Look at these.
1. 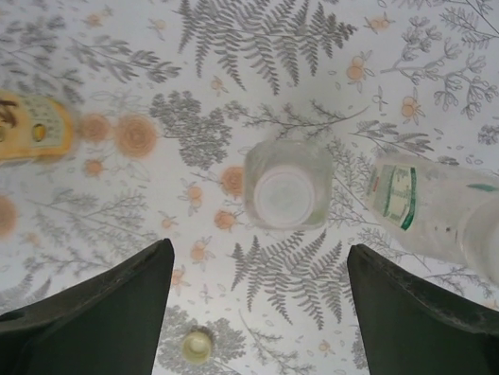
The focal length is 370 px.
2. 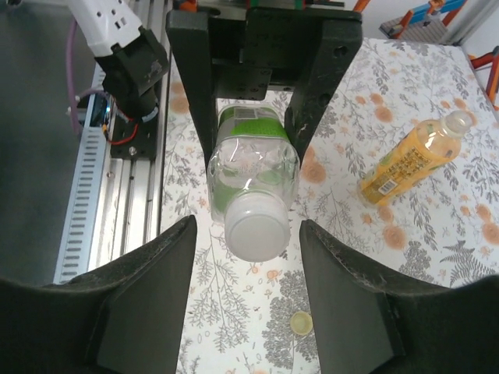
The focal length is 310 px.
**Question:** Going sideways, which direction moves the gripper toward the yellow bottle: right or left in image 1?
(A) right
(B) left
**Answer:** B

